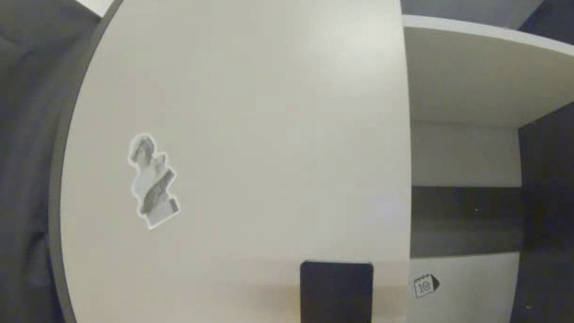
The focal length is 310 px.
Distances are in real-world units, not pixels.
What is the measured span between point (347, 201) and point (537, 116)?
36.7cm

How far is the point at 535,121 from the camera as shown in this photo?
325 millimetres

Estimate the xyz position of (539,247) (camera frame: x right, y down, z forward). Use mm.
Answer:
(359, 136, 302)

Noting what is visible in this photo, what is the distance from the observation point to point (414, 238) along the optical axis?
39.9 cm

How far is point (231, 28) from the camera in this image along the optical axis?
0.188 metres

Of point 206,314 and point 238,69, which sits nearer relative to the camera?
point 206,314

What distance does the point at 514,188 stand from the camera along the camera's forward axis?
1.225 feet

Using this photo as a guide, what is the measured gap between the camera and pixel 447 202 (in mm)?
395

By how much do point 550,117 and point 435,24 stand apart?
27.6 centimetres

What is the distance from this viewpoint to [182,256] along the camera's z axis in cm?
16.4

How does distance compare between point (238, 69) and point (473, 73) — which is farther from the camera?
point (473, 73)

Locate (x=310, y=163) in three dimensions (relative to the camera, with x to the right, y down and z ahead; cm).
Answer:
(1.2, 0.1, 15.8)

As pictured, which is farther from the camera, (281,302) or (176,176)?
(176,176)

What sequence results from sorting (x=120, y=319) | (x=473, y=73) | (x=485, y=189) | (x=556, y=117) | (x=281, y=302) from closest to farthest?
(x=281, y=302) → (x=120, y=319) → (x=473, y=73) → (x=556, y=117) → (x=485, y=189)

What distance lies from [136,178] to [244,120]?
0.084 m

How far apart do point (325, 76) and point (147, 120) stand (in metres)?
0.120

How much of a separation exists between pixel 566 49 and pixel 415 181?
30.0 cm

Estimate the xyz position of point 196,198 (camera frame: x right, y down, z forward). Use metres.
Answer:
(-0.053, 0.023, 0.168)

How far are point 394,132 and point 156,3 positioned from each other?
9.39 inches

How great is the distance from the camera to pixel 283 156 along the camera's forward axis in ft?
0.530

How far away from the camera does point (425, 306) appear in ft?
1.243

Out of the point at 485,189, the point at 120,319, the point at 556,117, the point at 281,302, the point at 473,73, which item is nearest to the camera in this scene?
the point at 281,302

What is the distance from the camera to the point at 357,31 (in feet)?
0.553
